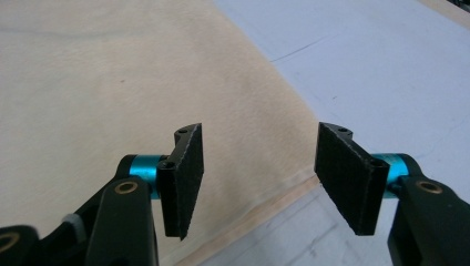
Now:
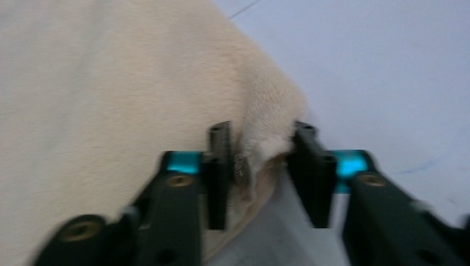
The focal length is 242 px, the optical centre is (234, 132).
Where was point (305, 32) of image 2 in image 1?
[344, 69]
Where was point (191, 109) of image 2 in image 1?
[274, 107]
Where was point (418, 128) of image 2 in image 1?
[413, 135]
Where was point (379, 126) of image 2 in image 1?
[390, 132]
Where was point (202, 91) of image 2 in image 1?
[280, 96]
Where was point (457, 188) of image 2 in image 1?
[433, 170]
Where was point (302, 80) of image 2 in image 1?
[343, 99]
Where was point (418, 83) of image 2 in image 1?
[413, 110]
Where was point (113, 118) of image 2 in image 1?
[220, 105]
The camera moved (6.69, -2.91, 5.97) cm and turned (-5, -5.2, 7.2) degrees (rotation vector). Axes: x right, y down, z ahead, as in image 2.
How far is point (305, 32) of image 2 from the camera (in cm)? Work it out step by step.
In image 1: (344, 69)
Lens distortion: small
Corrected for the turn = (344, 69) rotated by (5, 5.2, -7.2) degrees = (365, 26)
Disparity in x = 365 - 305 = 60 px
Pixels from centre = 365 - 234 = 131 px
Depth = (focal length × move right - pixels from centre × move ahead) / disparity = (242 × 6.69 - 131 × 5.97) / 60 = (1618.98 - 782.07) / 60 = 836.91 / 60 = 13.9 cm
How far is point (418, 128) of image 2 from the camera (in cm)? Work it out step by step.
In image 1: (413, 135)
Lens distortion: small
Corrected for the turn = (413, 135) rotated by (5, 5.2, -7.2) degrees = (448, 87)
Disparity in y = 87 - 128 = -41 px
Pixels from centre = 87 - 132 = -45 px
Depth = (focal length × move down - pixels from centre × move ahead) / disparity = (242 × (-2.91) - (-45) × 5.97) / (-41) = (-704.22 - (-268.65)) / (-41) = -435.57 / (-41) = 10.6 cm
